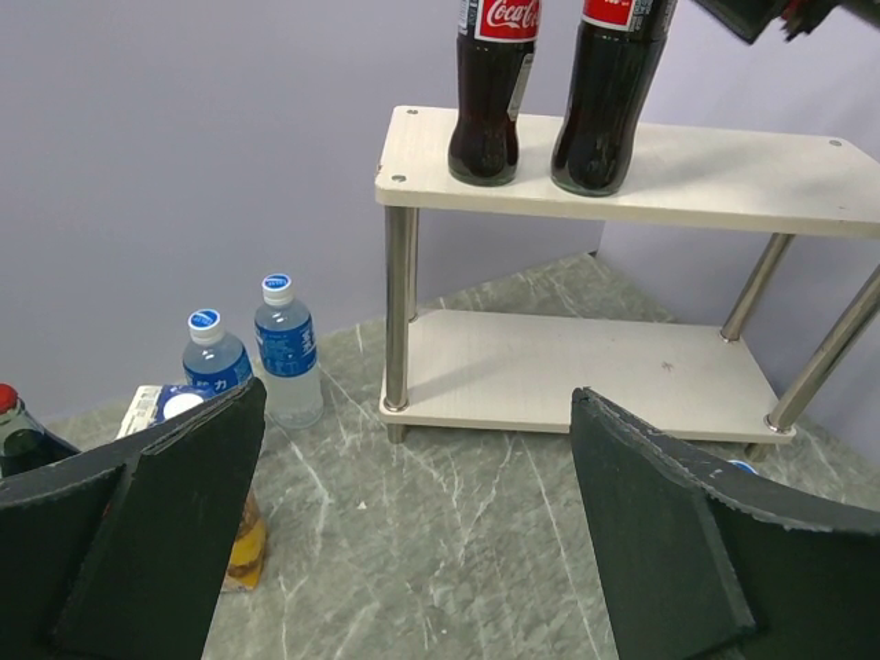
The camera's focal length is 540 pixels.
Query: Would a rightward sideways sweep of the gripper, in the camera's view, be the direction that could clip the cola bottle seen at [29, 447]?
Result: no
Query: Which horizontal direction in the image must a gripper holding the Coca-Cola bottle seen at [497, 28] go to deliver it to the cola bottle seen at [29, 447], right or left?
Result: left
Query: Suppose a hand presses on the camera-view left side of the Coca-Cola bottle seen at [497, 28] and shoves it sideways; will the Coca-Cola bottle seen at [497, 28] go toward the gripper or away from the gripper?
Result: away from the gripper
